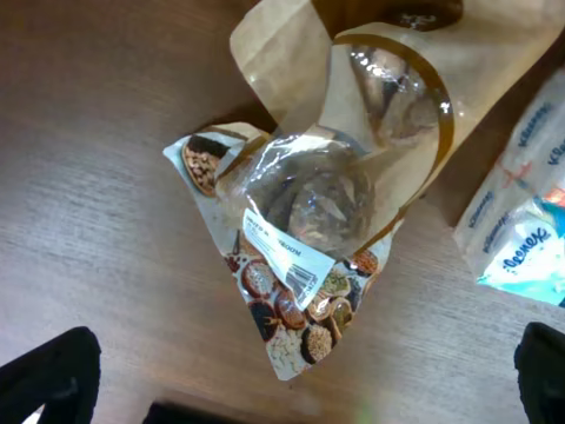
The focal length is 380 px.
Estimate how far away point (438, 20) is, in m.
0.158
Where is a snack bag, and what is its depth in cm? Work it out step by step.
Location: (378, 100)
Endpoints: (234, 56), (422, 190)
Span in the image = √((422 − 234)² + (190 − 56)²) = 231 px
True span ≈ 10.2 cm
Depth = focal length × true span ÷ span in the image = 380 × 10.2 ÷ 231 = 16.8 cm
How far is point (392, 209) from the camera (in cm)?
17.6
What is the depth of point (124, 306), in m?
0.285
